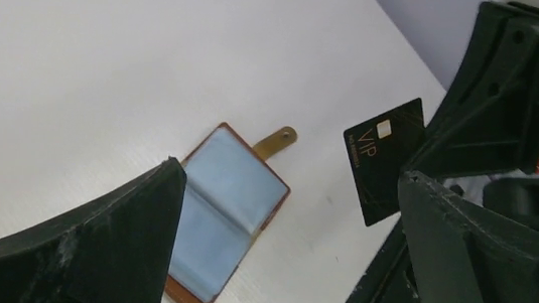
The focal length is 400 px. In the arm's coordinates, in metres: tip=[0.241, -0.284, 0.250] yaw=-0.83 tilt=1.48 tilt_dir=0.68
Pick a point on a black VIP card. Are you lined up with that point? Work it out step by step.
Black VIP card: pixel (382, 142)
Going straight down, the gripper lands at: (136, 289)
Gap right in the image: about 0.086 m
Gap up in the image: about 0.065 m
Image right, in the arm's axes = (cos(yaw), sin(yaw)) = (cos(-0.83), sin(-0.83)) = (0.675, -0.738)
Image up, in the arm's axes = (-sin(yaw), cos(yaw)) = (0.738, 0.675)
Move = gap right * image right + gap up * image up = 0.086 * (0.675, -0.738) + 0.065 * (0.738, 0.675) = (0.106, -0.020) m
New position = tip + move = (0.241, -0.284) + (0.106, -0.020) = (0.347, -0.304) m
Length of the move = sqrt(0.106^2 + (-0.020)^2) = 0.108 m
Lined up (within 0.02 m)? 0.108 >= 0.02, so no
